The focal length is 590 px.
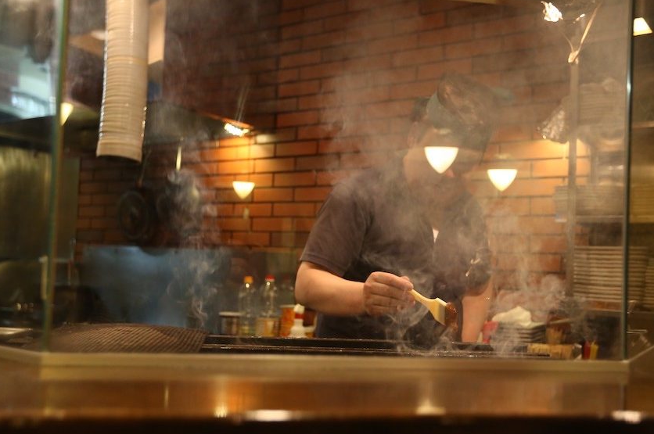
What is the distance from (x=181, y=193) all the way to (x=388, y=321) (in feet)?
8.68

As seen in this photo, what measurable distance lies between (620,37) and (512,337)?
0.89 meters

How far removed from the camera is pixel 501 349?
4.28 ft

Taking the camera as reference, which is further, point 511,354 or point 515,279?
point 515,279

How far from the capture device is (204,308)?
11.9ft

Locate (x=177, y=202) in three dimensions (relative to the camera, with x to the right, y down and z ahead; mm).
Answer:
(-1046, -103, 4138)

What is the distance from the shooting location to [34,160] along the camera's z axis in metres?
4.84

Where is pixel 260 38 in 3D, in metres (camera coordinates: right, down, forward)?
(-0.44, -1.20, 4.00)

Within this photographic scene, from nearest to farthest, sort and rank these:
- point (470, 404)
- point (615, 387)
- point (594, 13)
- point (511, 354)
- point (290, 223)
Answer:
point (470, 404)
point (615, 387)
point (511, 354)
point (594, 13)
point (290, 223)

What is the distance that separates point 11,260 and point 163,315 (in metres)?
1.47

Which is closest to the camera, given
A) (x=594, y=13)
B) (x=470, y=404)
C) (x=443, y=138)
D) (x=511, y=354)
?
(x=470, y=404)

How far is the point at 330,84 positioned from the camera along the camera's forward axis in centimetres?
380

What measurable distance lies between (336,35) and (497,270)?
2.03 m

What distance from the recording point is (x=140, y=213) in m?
4.18

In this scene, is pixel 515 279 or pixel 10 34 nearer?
pixel 515 279

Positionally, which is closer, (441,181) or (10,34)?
(441,181)

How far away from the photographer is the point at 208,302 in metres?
3.63

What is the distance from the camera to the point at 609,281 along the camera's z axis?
1.13m

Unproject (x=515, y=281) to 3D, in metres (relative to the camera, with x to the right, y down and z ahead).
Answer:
(0.80, 0.27, 2.49)

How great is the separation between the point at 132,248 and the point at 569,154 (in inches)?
118

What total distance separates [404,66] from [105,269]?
97.0 inches

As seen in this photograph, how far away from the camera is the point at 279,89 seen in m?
3.89

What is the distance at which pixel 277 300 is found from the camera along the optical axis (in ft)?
11.5
